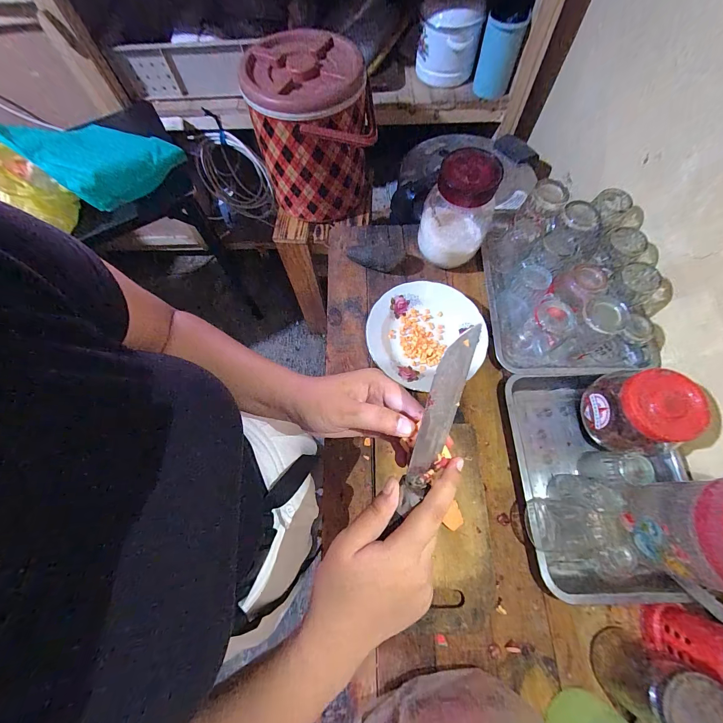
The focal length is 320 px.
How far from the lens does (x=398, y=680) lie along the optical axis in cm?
44.5

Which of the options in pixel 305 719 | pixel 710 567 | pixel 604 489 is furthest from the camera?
pixel 604 489

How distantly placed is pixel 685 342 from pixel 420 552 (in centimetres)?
61.5

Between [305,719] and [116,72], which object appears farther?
[116,72]

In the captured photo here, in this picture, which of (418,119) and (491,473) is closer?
(491,473)

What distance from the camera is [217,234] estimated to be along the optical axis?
1.37m

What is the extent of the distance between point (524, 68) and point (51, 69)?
50.83 inches

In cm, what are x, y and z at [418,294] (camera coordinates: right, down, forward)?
(11.5, -13.4, 64.0)

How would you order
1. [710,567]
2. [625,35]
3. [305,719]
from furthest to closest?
[625,35] > [710,567] > [305,719]

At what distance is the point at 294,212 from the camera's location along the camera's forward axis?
34.94 inches

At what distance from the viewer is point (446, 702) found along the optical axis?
386mm

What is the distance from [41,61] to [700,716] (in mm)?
1722

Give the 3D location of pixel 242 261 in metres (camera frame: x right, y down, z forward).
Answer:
(-0.565, -0.476, 1.516)

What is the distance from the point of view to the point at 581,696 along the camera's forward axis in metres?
0.43

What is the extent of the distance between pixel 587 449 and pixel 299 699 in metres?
0.56

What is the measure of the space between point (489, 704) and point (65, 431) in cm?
54.4

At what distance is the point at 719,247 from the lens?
486 millimetres

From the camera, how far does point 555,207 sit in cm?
60.4

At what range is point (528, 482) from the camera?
540 millimetres

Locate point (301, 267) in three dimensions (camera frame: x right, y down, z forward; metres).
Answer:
(-0.183, -0.288, 0.983)

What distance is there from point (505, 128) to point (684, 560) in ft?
3.88

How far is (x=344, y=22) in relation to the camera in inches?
42.60

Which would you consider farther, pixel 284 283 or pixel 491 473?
pixel 284 283
